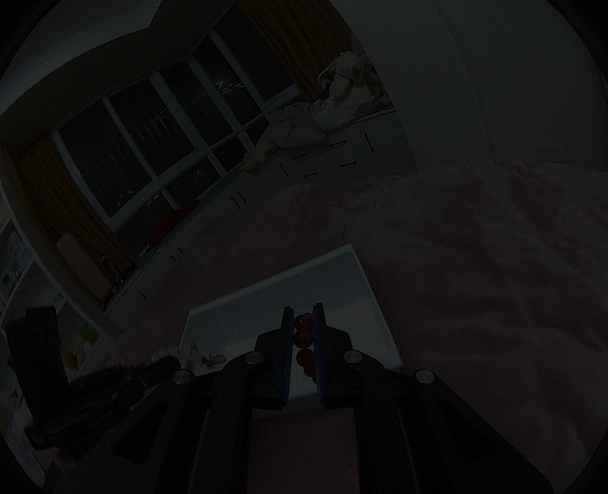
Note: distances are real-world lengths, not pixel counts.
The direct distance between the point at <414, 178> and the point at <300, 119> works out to 124.6 centimeters.
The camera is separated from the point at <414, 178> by 49.8 centimeters.
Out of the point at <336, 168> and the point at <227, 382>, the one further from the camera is the point at <336, 168>.
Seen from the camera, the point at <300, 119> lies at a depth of 144.6 centimeters.
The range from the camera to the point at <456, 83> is 57.7 centimeters.
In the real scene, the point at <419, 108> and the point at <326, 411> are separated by 104.8 centimeters, point to point.
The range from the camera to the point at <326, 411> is 23.4 centimeters.
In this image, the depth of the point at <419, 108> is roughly 74.6 centimeters.
